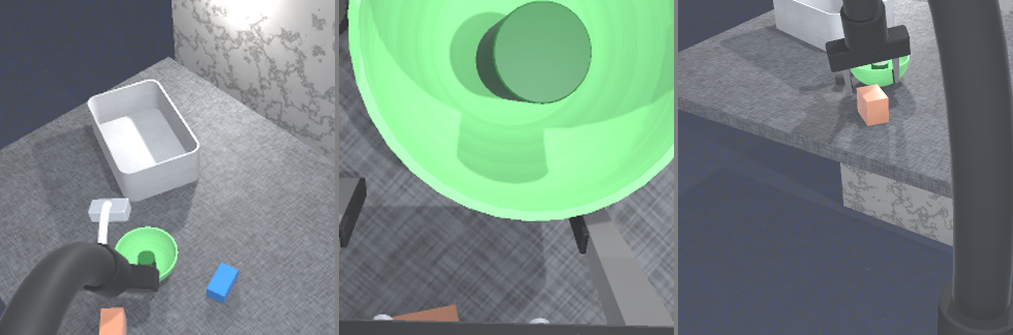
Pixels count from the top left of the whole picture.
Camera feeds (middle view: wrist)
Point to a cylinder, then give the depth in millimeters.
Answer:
[534, 54], 137 millimeters

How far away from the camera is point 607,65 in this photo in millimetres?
177

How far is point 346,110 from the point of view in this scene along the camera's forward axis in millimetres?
168

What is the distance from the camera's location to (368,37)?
0.424ft

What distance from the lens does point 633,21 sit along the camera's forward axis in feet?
0.550
